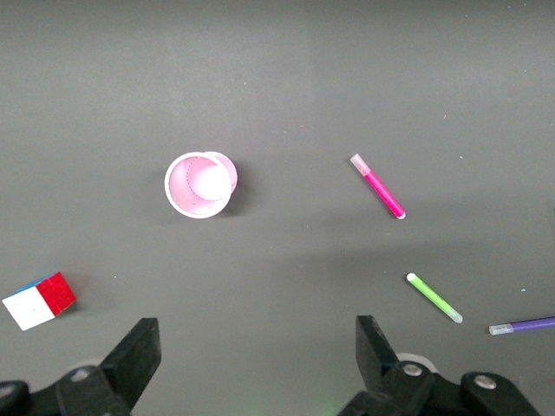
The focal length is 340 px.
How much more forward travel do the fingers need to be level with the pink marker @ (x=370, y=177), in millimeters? Looks like 386 millimeters.
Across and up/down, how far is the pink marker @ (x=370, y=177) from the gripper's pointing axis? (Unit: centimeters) It's 15.5 centimeters right and 8.4 centimeters up.
